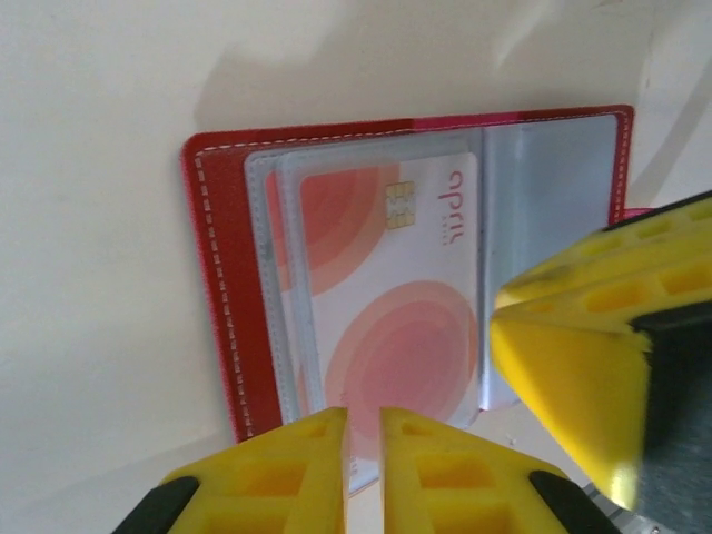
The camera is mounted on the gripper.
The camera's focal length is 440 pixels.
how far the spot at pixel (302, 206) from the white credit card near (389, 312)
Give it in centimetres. 3.9 cm
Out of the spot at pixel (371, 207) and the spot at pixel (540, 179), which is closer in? the spot at pixel (371, 207)
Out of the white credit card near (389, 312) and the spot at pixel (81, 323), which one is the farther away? the white credit card near (389, 312)
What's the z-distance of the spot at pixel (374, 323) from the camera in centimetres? 11.5 cm
